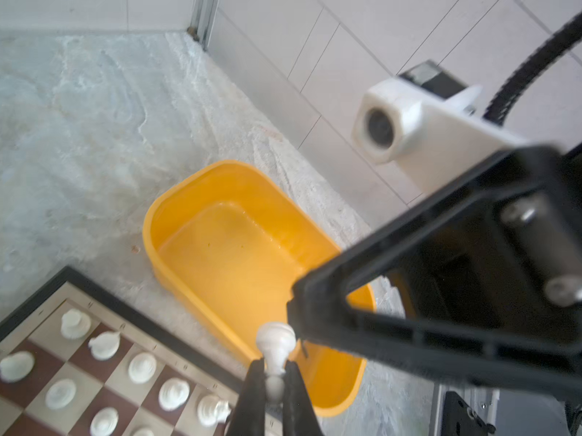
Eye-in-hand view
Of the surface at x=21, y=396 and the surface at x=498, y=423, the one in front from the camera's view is the surface at x=21, y=396.
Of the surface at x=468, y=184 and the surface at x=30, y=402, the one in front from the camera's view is the surface at x=468, y=184.
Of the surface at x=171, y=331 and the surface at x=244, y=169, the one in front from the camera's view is the surface at x=171, y=331.
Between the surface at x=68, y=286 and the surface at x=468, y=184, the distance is 26.8 cm.
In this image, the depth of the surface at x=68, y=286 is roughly 18.4 cm.
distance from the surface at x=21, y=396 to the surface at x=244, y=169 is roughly 25.8 cm
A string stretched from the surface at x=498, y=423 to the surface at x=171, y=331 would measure 49.5 cm.
